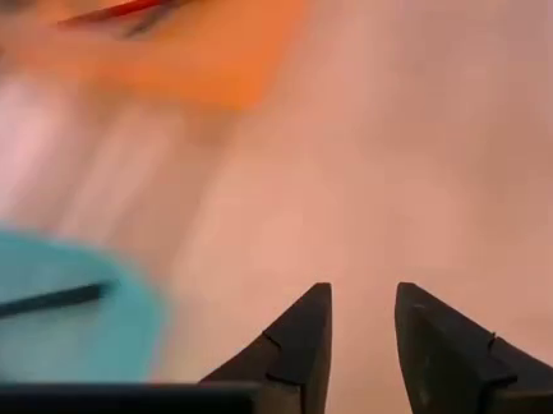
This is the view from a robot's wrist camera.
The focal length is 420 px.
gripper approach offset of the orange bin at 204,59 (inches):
9.6
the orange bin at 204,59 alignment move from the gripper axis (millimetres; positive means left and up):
(104, 74)
